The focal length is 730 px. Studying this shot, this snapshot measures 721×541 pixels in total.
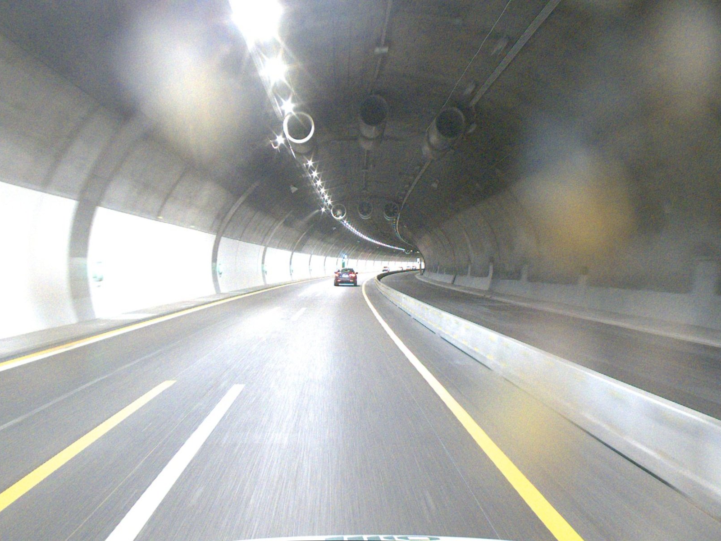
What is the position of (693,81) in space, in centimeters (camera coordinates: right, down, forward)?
(758, -410, 1674)

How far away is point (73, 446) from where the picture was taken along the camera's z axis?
6.02 m

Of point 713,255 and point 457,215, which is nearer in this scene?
point 713,255

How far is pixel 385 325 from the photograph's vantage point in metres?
18.9

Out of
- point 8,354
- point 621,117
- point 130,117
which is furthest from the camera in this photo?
point 621,117

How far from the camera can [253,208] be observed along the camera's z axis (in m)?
44.7

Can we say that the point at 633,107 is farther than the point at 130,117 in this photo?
Yes

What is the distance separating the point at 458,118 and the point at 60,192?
17.0 m

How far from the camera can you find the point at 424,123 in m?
34.0

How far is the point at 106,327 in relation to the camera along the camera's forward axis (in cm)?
1675

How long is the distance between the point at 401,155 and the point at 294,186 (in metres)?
8.11

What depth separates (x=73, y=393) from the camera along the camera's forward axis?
8623 mm

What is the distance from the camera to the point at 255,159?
1343 inches

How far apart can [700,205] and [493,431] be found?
15633 millimetres

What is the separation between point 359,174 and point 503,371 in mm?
45376

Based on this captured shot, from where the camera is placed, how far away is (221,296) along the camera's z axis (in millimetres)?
33894

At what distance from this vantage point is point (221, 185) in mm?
32972

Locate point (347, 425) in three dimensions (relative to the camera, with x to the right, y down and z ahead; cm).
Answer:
(-13, 141, 694)

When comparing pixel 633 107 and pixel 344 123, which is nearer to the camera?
pixel 633 107

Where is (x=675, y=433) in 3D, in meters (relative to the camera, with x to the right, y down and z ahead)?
(2.32, 1.14, 5.42)

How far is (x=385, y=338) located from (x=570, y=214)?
1729 cm

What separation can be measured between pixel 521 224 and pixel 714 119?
2189 centimetres

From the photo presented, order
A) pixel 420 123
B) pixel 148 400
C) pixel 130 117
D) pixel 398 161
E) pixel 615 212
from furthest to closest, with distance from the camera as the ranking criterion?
pixel 398 161
pixel 420 123
pixel 615 212
pixel 130 117
pixel 148 400
